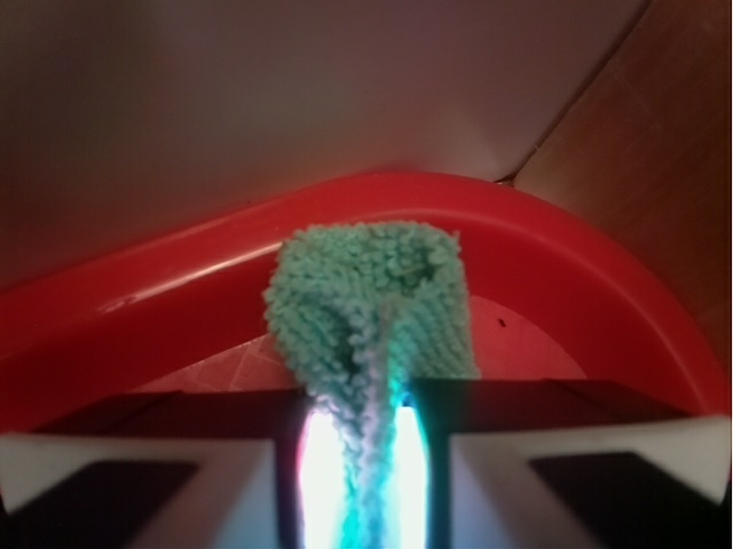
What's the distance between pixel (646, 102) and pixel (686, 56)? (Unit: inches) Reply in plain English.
Roughly 0.5 inches in a straight line.

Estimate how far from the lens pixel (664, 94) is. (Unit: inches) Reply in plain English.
It's 2.7 inches away.

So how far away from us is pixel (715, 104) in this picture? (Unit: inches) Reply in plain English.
Roughly 2.4 inches from the viewpoint.

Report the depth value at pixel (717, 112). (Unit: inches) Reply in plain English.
Its depth is about 2.4 inches.

